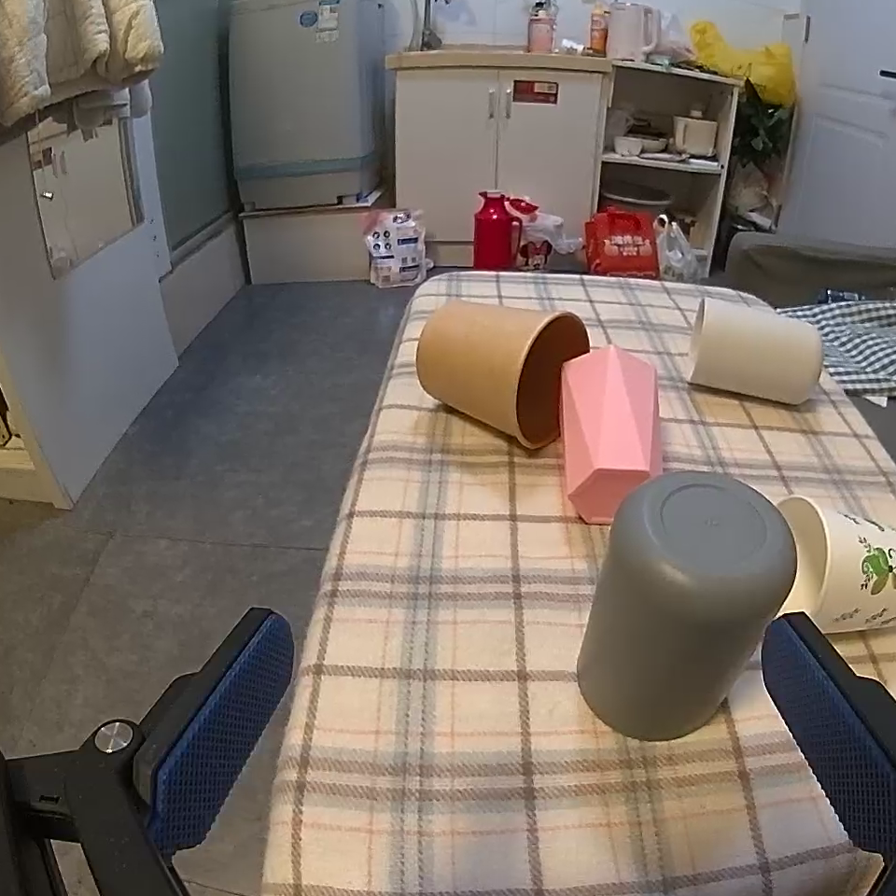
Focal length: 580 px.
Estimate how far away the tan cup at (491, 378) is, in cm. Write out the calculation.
Actual size: about 7.4 cm
Edges: (477, 419), (516, 308)
Size in the image = sqrt((516 - 477)^2 + (419 - 308)^2) = 118 px
Distance = focal length * actual size / size in the image = 580 * 7.4 / 118 = 36.4 cm
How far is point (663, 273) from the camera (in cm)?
186.4
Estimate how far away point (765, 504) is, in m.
0.198
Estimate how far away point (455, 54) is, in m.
1.534
